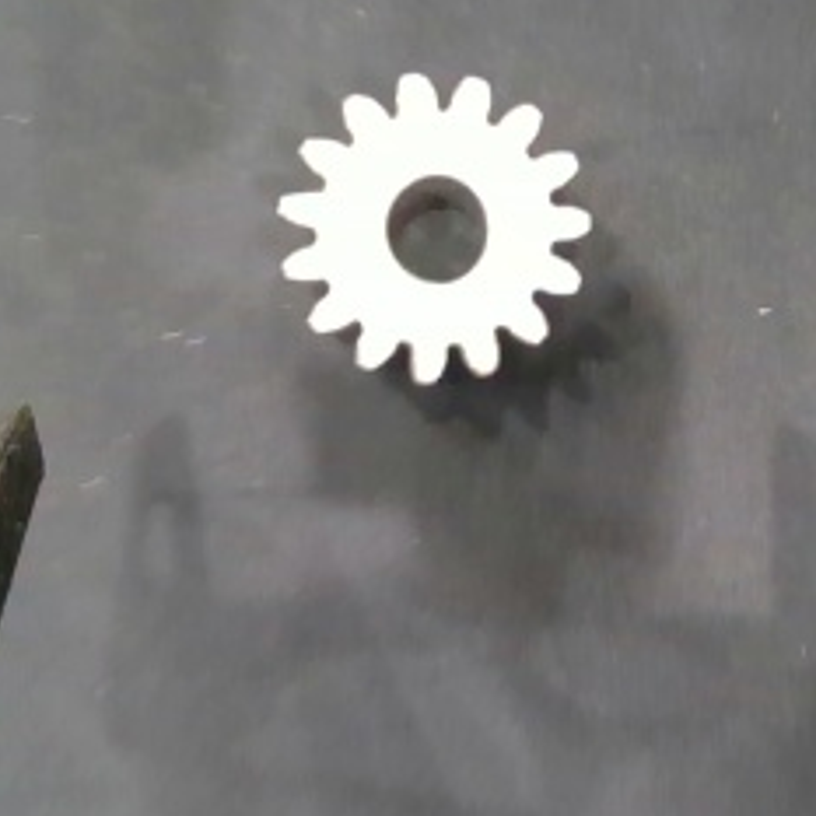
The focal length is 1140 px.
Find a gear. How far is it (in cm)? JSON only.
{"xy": [418, 152], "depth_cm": 16.0}
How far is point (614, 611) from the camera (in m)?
0.191
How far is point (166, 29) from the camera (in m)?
0.182
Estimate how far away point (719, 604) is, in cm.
19.0
